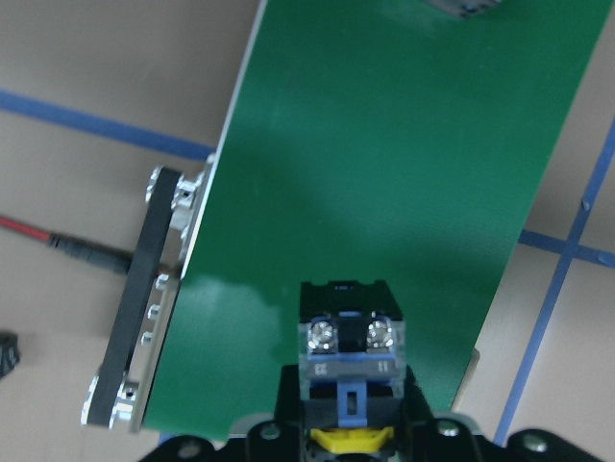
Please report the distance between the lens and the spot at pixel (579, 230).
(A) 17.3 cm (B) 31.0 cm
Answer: B
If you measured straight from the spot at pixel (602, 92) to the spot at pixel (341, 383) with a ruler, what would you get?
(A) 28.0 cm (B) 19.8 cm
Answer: A
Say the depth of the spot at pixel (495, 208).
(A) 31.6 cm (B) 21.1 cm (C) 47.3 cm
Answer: B
